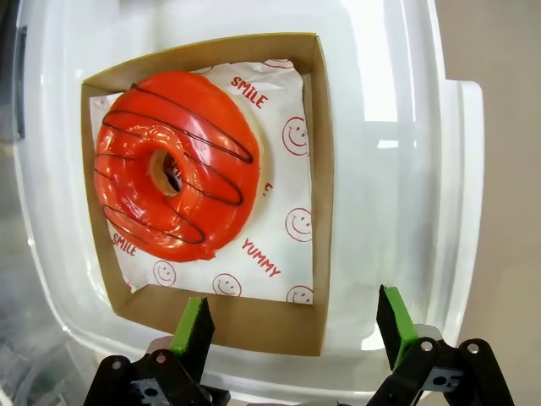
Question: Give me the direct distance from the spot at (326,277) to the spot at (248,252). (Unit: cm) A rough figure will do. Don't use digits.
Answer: Five centimetres

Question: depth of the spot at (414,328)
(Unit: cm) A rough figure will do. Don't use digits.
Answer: Ten centimetres

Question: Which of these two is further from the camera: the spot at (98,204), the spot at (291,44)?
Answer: The spot at (98,204)

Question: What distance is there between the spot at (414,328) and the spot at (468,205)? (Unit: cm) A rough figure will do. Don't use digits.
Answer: Five centimetres

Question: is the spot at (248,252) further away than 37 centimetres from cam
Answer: No

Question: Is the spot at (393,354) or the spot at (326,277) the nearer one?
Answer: The spot at (393,354)

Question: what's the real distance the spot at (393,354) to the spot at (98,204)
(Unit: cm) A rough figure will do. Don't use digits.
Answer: Seventeen centimetres

